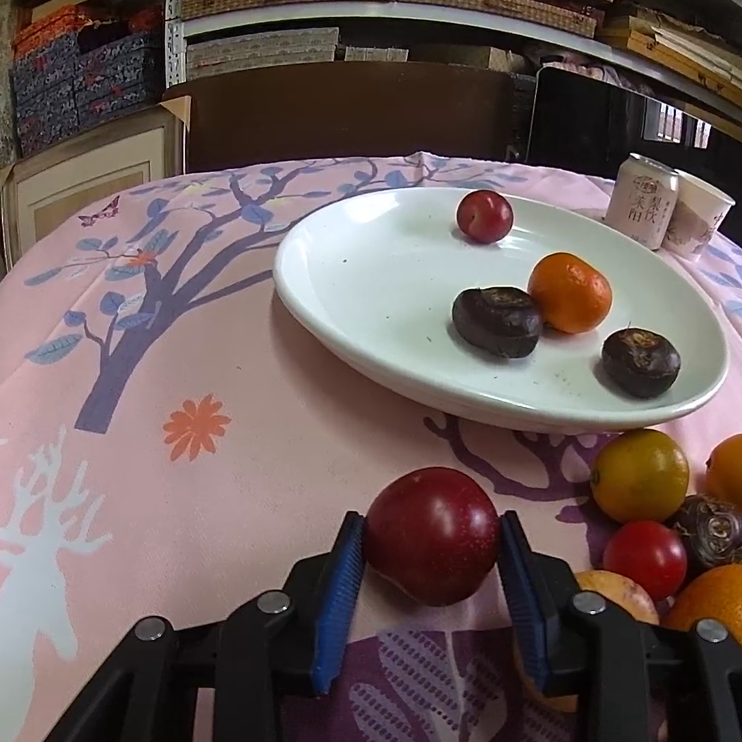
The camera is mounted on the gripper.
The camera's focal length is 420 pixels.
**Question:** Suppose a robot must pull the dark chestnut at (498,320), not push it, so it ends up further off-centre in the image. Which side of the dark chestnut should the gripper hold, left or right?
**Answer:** Right

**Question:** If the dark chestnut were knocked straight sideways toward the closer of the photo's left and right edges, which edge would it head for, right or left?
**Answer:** Right

